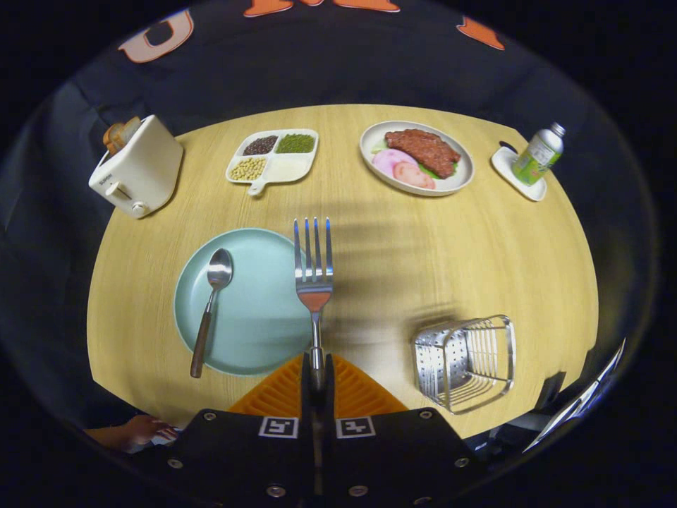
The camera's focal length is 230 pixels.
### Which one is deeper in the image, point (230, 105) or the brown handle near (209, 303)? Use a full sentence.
Between the brown handle near (209, 303) and point (230, 105), the one lying at greater depth is point (230, 105).

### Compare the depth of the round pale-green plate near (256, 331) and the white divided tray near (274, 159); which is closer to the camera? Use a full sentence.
Of the round pale-green plate near (256, 331) and the white divided tray near (274, 159), the lower depth value goes to the round pale-green plate.

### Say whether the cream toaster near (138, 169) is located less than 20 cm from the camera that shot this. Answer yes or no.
no

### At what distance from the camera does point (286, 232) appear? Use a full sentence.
The camera's distance to point (286, 232) comes out to 32.2 cm.

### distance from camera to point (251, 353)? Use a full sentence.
Point (251, 353) lies at roughly 24.7 cm from the camera.

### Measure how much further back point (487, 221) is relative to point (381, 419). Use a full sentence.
In this image, point (487, 221) is behind point (381, 419) by roughly 24.7 cm.

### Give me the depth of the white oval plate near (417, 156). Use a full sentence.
The distance from the camera to the white oval plate near (417, 156) is 34.3 cm.

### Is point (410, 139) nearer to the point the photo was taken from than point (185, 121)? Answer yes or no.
yes

